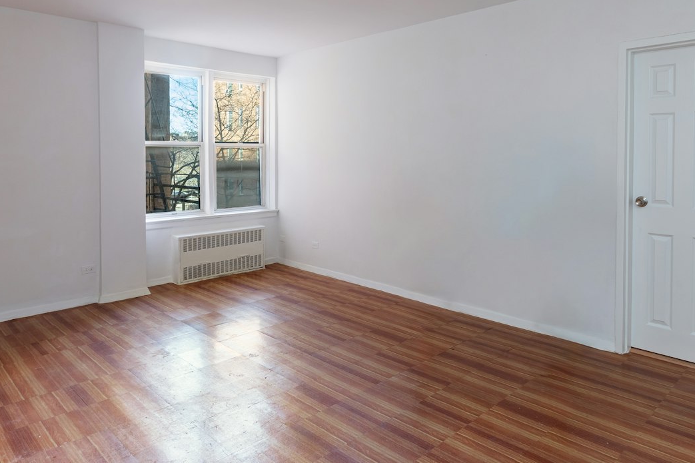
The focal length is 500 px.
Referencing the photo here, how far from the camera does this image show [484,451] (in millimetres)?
2440

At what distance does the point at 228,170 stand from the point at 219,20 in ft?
6.86

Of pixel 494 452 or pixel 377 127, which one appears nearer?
pixel 494 452

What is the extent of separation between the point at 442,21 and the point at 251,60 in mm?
2726

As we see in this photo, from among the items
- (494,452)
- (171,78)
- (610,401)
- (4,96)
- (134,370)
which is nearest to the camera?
(494,452)

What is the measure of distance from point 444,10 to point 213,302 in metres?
3.48

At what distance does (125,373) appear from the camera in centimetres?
339

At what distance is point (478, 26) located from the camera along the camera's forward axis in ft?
13.7

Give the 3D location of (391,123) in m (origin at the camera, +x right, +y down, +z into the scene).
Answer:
(0.46, -1.12, 5.07)

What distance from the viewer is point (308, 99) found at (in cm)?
605

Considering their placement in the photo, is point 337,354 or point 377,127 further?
point 377,127

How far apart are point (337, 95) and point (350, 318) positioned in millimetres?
2627

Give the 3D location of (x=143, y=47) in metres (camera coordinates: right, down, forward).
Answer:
(-2.08, -1.89, 5.14)

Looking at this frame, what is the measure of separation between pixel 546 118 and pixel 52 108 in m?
4.34

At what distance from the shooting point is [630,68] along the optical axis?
342 cm

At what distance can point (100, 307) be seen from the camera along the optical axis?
4869 mm

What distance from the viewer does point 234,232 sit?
6.10m

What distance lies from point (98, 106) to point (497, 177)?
383 centimetres

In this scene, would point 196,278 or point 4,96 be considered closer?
point 4,96

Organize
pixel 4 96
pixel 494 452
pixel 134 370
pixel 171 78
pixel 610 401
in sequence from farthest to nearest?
pixel 171 78 > pixel 4 96 > pixel 134 370 > pixel 610 401 > pixel 494 452

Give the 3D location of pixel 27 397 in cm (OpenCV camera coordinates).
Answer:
(-191, 99, 309)

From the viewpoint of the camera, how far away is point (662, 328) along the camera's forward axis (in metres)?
3.47

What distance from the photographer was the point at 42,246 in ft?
15.3
